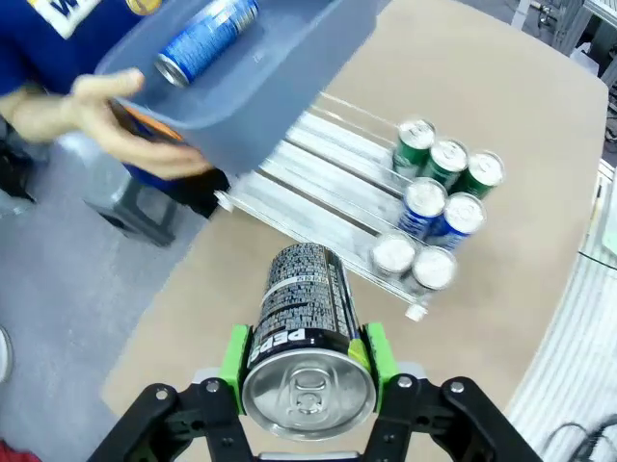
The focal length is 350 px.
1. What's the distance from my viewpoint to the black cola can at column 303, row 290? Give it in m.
0.145 meters
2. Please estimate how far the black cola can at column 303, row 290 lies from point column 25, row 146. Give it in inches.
92.1 inches
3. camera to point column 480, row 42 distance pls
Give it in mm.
644 millimeters
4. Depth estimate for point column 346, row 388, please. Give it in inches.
4.5 inches
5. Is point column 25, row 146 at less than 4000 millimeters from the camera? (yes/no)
yes
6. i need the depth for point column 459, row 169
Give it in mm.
416 millimeters
